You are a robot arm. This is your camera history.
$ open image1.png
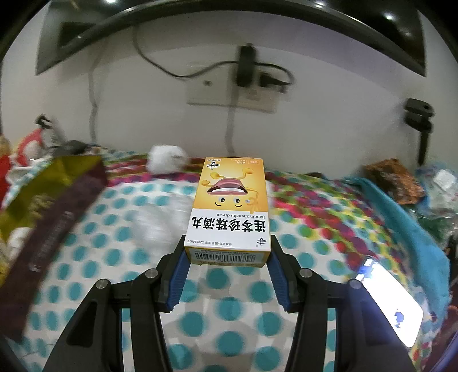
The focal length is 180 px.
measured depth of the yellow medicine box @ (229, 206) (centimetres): 11.3
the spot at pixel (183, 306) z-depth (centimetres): 13.0
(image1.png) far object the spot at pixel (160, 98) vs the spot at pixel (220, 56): spot at pixel (160, 98)
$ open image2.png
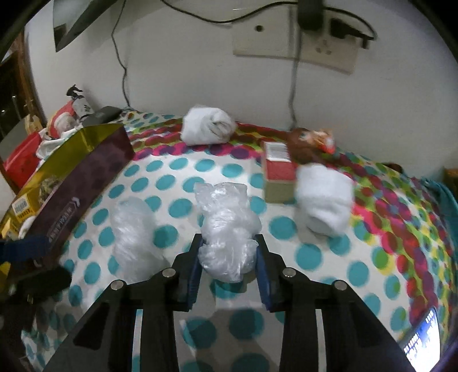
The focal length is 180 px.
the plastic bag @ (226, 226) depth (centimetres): 10.1
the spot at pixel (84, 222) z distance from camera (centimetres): 15.7
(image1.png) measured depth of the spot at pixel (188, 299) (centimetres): 13.7
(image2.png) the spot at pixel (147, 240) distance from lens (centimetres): 10.8
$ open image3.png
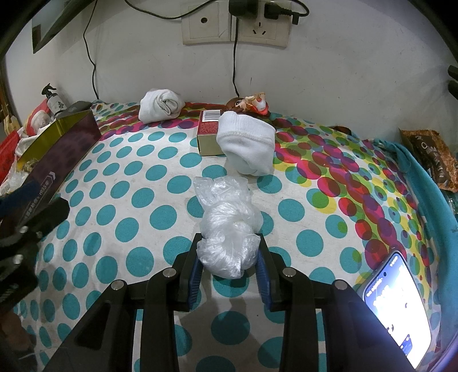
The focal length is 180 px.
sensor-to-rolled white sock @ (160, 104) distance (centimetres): 21.4
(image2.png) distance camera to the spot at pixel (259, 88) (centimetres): 22.5
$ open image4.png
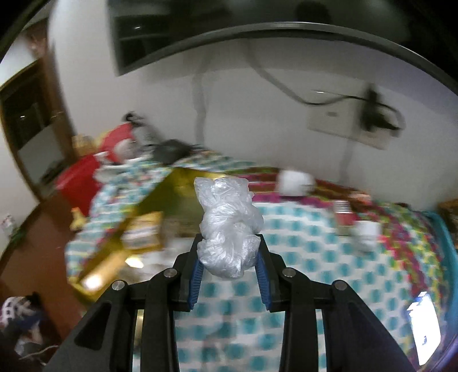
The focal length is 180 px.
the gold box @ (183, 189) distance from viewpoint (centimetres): 39.1
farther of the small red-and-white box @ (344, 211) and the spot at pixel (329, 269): small red-and-white box @ (344, 211)
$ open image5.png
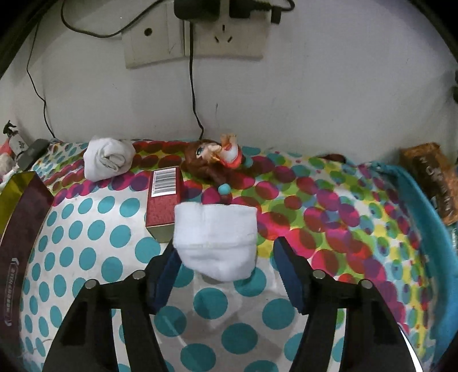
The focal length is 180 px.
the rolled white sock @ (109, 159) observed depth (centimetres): 15.9
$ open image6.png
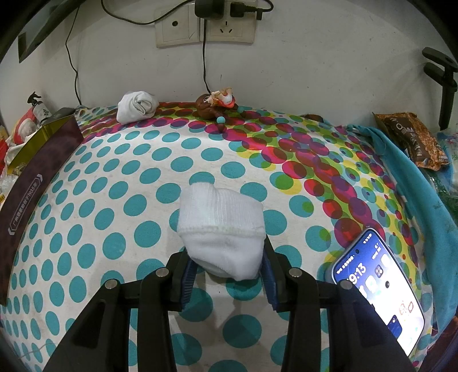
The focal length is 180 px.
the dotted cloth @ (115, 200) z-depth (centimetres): 15.0
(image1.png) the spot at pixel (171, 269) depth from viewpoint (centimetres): 8.0
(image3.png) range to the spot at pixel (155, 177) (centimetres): 17.1
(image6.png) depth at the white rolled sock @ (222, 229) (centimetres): 8.0
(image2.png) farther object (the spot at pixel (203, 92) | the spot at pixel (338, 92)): spot at pixel (203, 92)
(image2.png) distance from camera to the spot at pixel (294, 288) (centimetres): 6.5
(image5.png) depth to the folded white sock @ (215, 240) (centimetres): 8.9
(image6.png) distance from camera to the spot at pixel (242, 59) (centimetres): 21.9
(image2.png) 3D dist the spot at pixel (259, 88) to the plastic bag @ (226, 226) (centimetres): 22.1
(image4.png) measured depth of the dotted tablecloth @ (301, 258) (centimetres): 24.3
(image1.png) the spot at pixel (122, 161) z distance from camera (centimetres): 33.5
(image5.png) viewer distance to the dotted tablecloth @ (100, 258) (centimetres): 12.3
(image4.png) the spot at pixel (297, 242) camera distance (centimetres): 26.4
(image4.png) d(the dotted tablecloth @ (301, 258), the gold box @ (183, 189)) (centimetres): 28.2
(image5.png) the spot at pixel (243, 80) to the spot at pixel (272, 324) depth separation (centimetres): 6.8
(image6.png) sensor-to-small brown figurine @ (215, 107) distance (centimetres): 21.8
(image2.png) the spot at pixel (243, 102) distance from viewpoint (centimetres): 25.6
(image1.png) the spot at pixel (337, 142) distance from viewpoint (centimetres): 30.5
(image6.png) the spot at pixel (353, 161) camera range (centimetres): 19.6
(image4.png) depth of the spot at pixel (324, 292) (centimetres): 6.7
